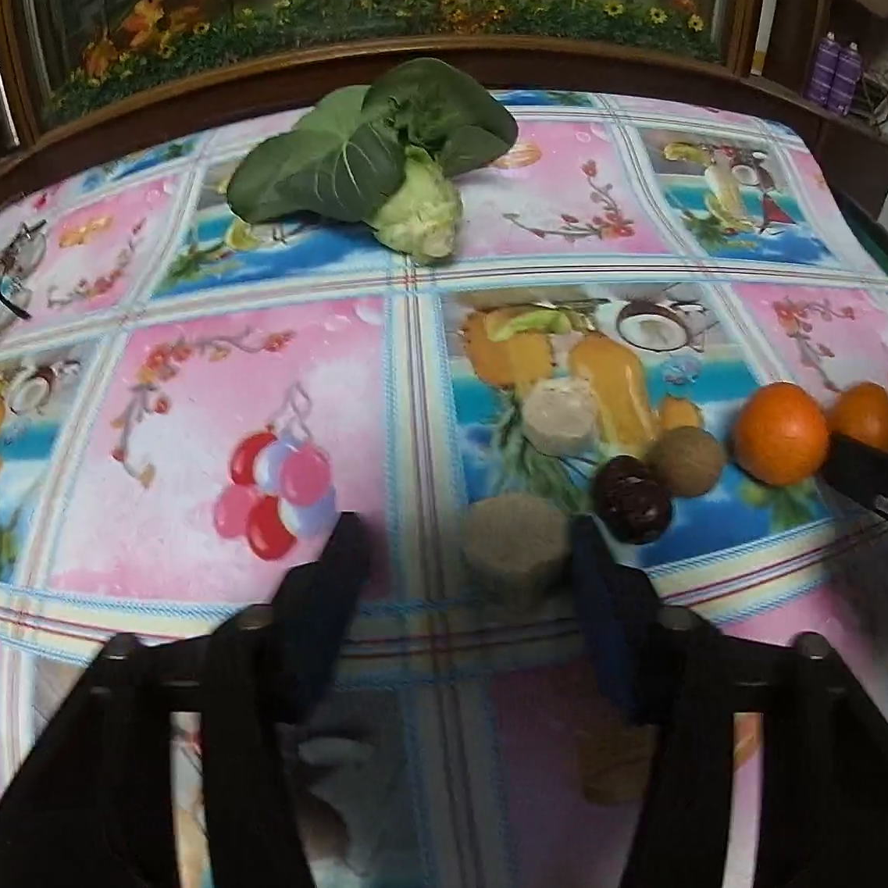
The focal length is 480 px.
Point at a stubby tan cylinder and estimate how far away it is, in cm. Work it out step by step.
Position in the image: (514, 548)
Opposite edges: (461, 545), (569, 545)
Size in pixels = 569 - 461 = 108 px
True size: about 2.5 cm
Distance = focal length * true size / size in pixels = 480 * 2.5 / 108 = 11.1 cm
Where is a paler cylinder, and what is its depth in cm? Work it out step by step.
Position in the image: (560, 415)
Opposite edges: (556, 378), (563, 457)
Size in pixels = sqrt((563 - 556)^2 + (457 - 378)^2) = 79 px
True size: about 2.3 cm
Distance = focal length * true size / size in pixels = 480 * 2.3 / 79 = 14.0 cm
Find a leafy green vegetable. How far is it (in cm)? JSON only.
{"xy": [386, 162], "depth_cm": 17.4}
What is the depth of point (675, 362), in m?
0.165
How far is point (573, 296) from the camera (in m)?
0.188
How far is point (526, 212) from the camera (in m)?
0.231
